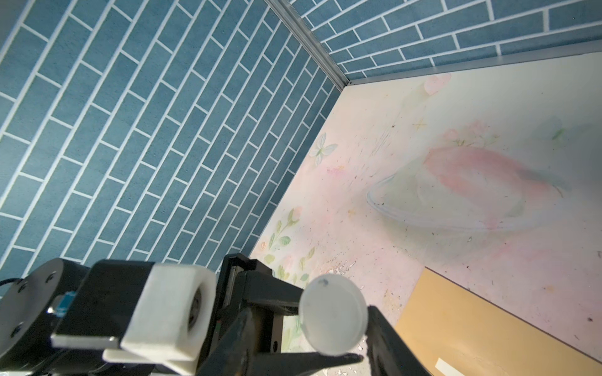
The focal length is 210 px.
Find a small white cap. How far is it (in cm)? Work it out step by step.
Pixel: (333, 310)
Endpoints: (302, 329), (363, 299)
Span in pixels = √((363 − 302)² + (329 − 299)²) = 68 px
Actual span ≈ 2.7 cm
Distance = focal length × actual span ÷ span in pixels = 210 × 2.7 ÷ 68 = 8.3 cm
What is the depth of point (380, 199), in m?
0.430
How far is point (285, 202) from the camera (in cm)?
67.8
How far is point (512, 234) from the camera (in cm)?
27.1
